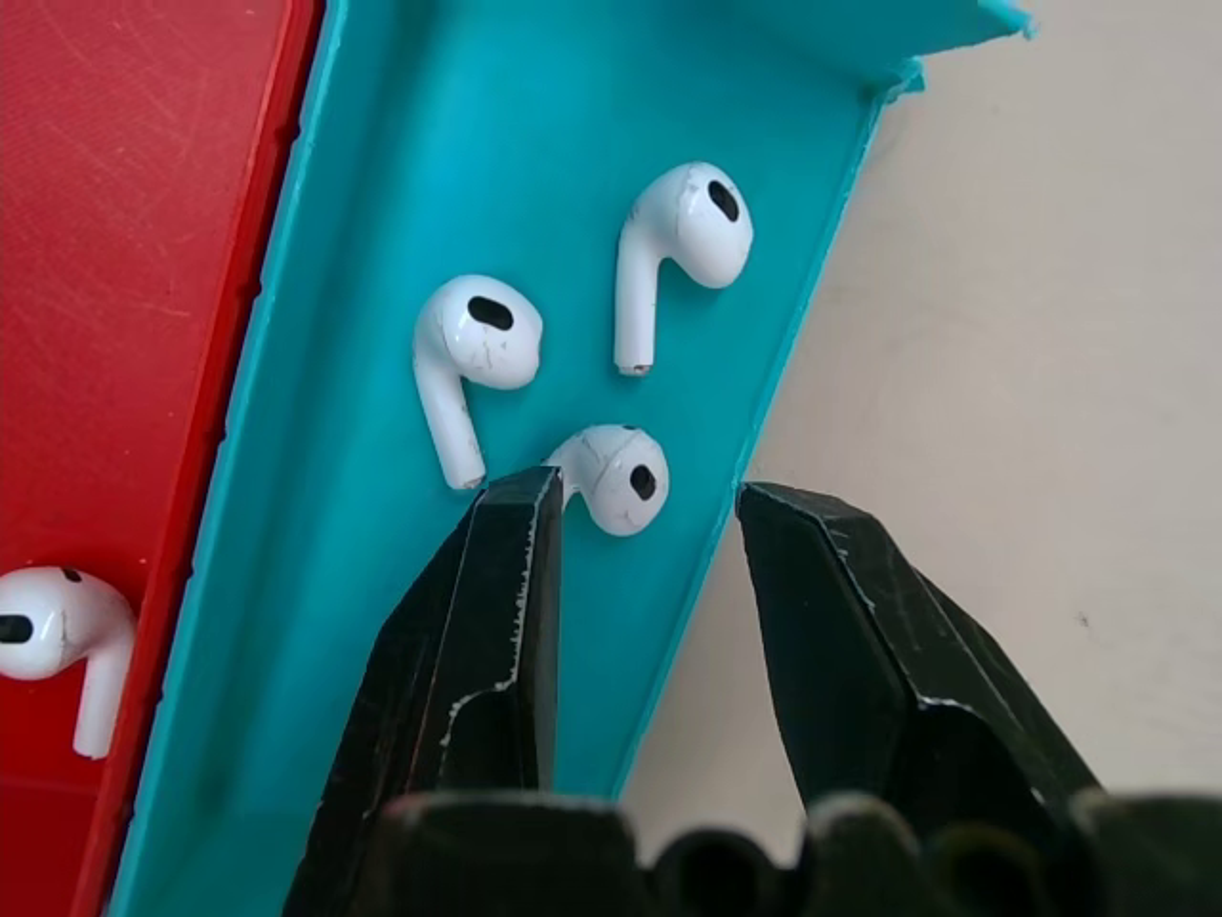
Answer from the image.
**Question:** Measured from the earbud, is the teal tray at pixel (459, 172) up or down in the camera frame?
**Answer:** up

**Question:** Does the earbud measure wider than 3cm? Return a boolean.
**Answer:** false

